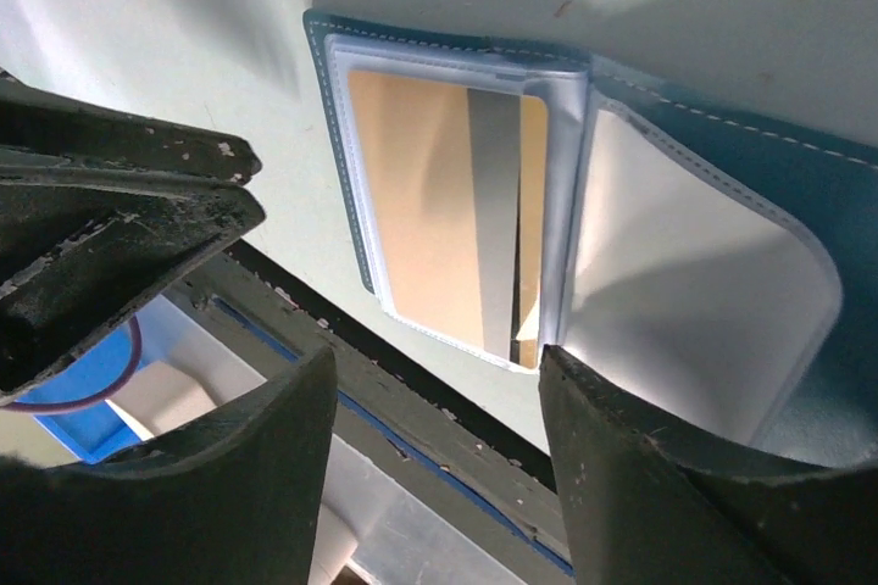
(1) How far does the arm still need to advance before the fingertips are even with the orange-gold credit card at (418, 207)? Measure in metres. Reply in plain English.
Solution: Moving straight along its axis, the tool tip reaches the level of the orange-gold credit card at (418, 207) after 0.030 metres.
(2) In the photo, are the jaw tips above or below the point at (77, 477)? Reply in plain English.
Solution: The jaw tips appear above the point at (77, 477) in the photo.
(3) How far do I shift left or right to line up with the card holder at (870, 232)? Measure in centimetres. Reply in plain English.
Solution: The horizontal offset in the image from the tool tip to the card holder at (870, 232) is 8.0 centimetres to the right.
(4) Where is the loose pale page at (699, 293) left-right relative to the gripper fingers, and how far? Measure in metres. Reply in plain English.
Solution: To line the gripper up with the loose pale page at (699, 293), it needs to move 0.057 metres to the right.
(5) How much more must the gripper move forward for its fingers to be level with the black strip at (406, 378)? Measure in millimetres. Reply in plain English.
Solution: Along the gripper's pointing direction, the black strip at (406, 378) lies ahead of the fingertips by 45 millimetres.
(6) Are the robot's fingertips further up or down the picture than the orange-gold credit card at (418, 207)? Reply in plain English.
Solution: The robot's fingertips are further down in the picture.
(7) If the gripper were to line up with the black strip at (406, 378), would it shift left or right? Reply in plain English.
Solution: The side of the gripper that the black strip at (406, 378) is on is the left.
